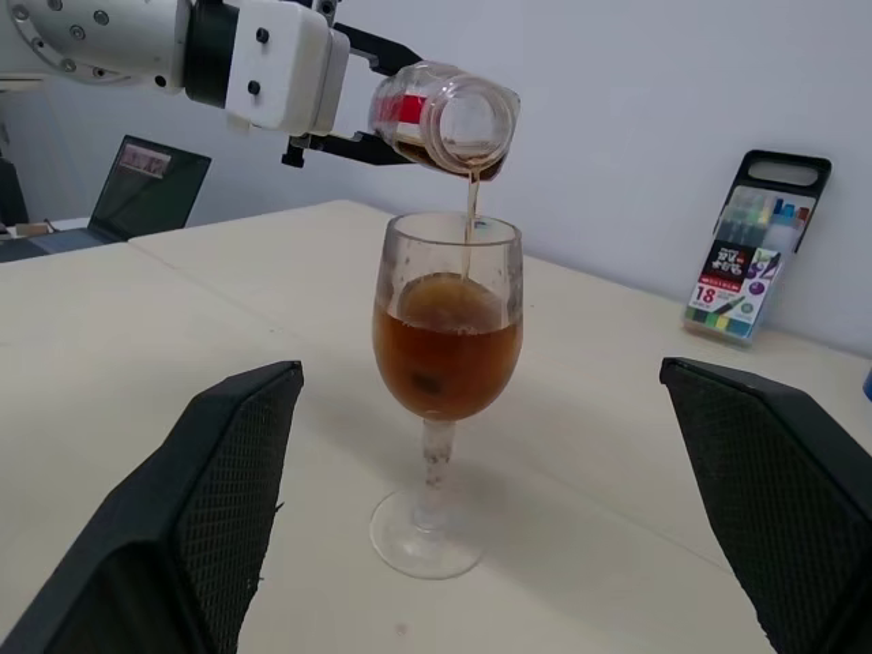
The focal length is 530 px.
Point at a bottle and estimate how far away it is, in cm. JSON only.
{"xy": [443, 116], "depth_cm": 21.9}
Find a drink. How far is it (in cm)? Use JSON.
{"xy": [446, 353], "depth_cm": 22.1}
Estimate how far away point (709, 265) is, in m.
0.544
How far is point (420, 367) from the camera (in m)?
0.226
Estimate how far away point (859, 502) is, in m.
0.059
